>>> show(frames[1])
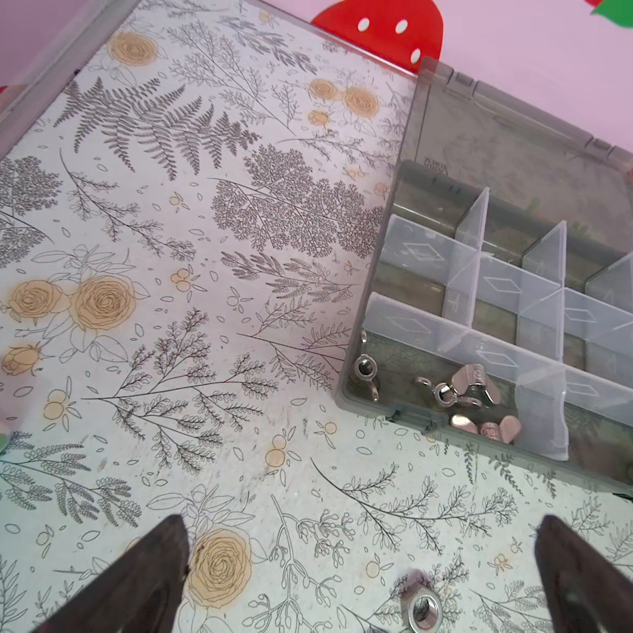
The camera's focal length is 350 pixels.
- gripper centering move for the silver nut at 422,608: 4.0 centimetres right, then 16.6 centimetres down
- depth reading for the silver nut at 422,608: 23.1 centimetres
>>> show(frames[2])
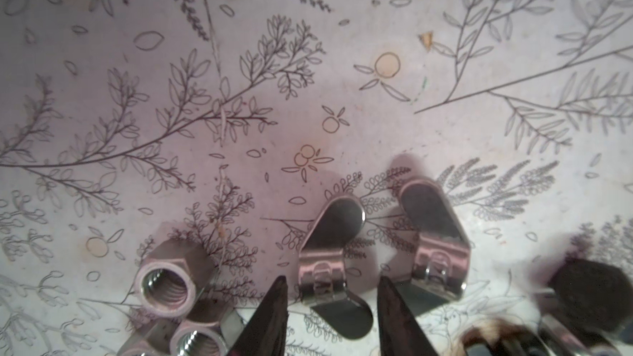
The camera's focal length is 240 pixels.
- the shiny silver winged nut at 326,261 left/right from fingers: 0.2 centimetres left
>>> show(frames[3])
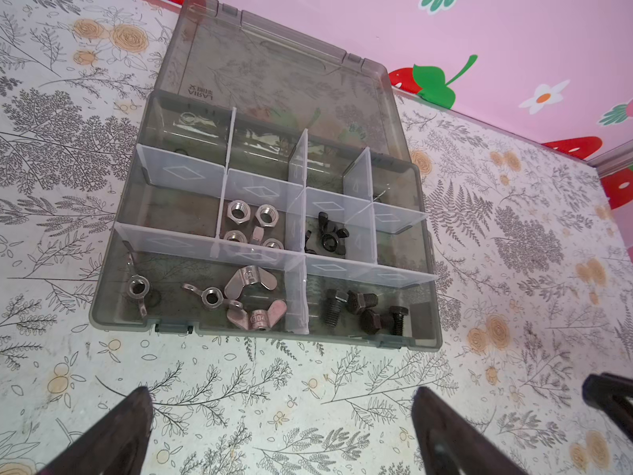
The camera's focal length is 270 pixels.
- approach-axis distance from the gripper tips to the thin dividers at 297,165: 22.6 centimetres
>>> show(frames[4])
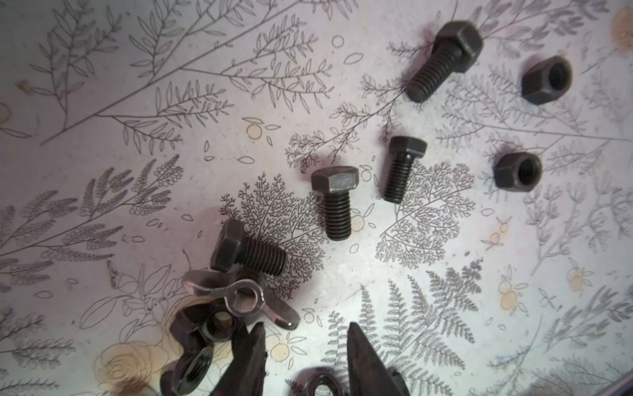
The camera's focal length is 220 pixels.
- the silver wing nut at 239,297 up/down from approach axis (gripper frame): 0.3 centimetres up
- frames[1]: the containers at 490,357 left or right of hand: right
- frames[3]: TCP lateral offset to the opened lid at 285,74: 0.8 centimetres right
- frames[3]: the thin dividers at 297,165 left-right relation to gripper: right
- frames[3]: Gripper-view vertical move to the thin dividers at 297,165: up
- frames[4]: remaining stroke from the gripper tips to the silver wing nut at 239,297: 1.6 centimetres
